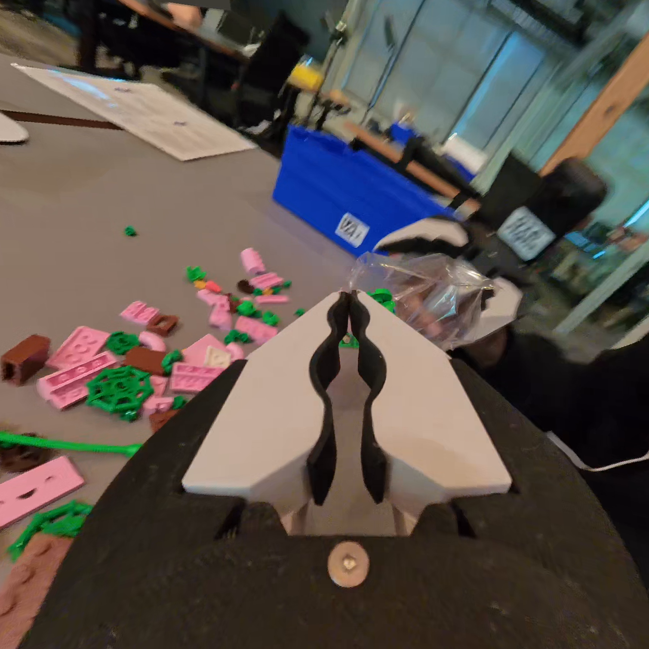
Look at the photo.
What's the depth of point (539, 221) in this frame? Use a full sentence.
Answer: In this image, the depth of point (539, 221) is roughly 0.273 meters.
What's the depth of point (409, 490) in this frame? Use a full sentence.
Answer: In this image, the depth of point (409, 490) is roughly 0.067 meters.
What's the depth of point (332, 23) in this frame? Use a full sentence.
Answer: In this image, the depth of point (332, 23) is roughly 3.273 meters.
